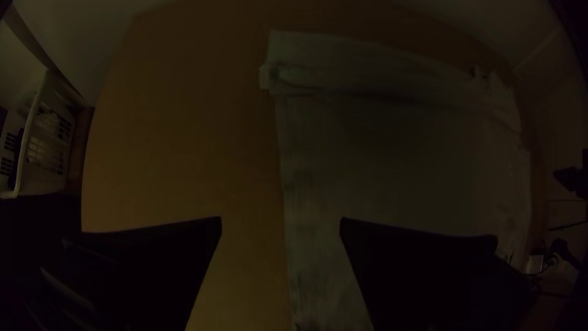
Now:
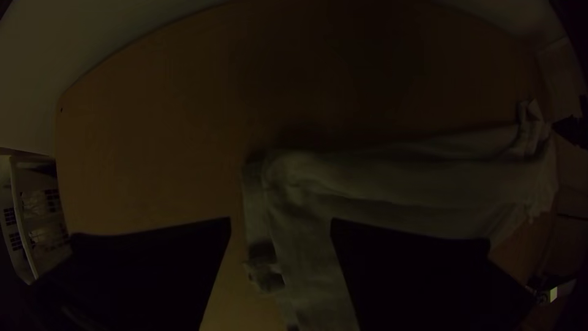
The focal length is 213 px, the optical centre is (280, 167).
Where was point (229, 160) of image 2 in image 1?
[264, 41]
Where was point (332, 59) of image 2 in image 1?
[326, 17]
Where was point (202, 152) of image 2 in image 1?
[248, 37]
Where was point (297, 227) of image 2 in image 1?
[300, 73]
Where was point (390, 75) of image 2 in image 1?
[359, 28]
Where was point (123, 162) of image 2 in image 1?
[190, 41]
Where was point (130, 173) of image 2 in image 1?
[193, 45]
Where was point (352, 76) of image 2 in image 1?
[336, 24]
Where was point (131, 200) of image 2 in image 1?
[187, 57]
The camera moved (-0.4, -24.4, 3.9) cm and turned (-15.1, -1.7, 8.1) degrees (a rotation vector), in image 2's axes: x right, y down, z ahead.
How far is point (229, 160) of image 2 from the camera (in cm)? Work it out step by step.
Same point in image 1: (264, 41)
Lens distortion: too large to triangulate
Depth ~ 18.1 cm
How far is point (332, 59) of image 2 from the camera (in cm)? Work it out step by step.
Same point in image 1: (326, 17)
Lens distortion: too large to triangulate
Depth ~ 17.9 cm
